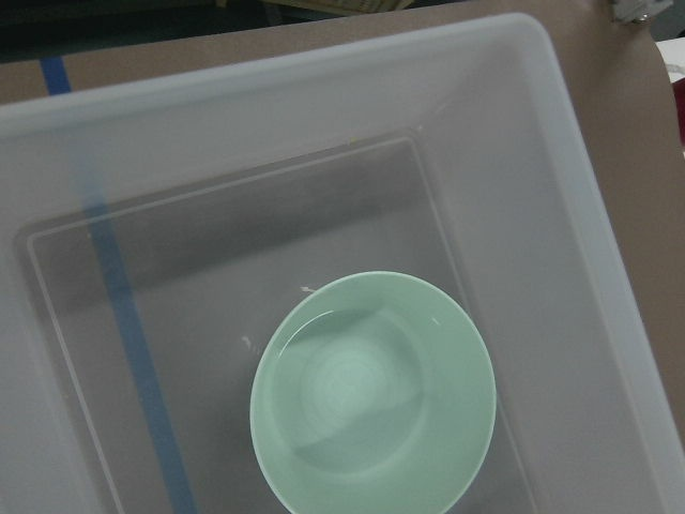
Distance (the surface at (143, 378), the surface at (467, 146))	20.1 cm.
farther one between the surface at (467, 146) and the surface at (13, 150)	The surface at (467, 146).
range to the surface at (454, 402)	26.2 cm.
